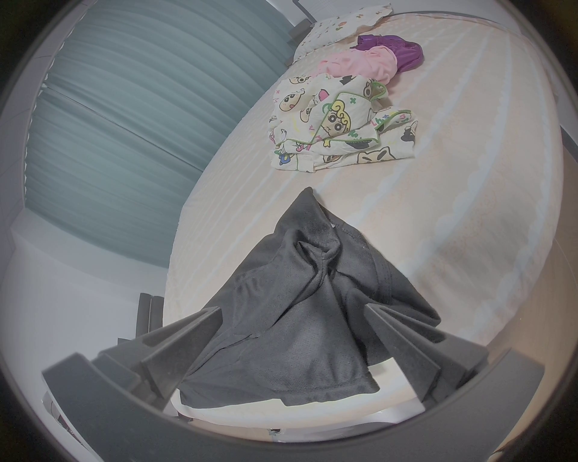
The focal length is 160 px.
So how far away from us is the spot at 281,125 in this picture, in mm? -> Approximately 255 mm
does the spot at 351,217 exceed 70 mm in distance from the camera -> Yes
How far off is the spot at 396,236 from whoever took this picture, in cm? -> Approximately 12.9 cm
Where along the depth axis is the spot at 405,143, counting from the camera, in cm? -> Approximately 13.8 cm
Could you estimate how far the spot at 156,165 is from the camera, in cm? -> Approximately 119.9 cm
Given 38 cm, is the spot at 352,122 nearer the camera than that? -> Yes
